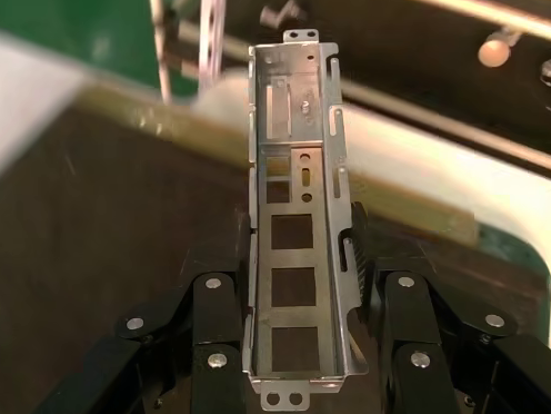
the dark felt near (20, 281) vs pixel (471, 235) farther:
pixel (471, 235)
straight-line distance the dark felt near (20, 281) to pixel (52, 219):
2.6 in
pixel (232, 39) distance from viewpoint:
50.0 in
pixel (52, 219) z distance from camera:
18.4 in
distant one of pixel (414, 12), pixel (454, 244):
pixel (414, 12)
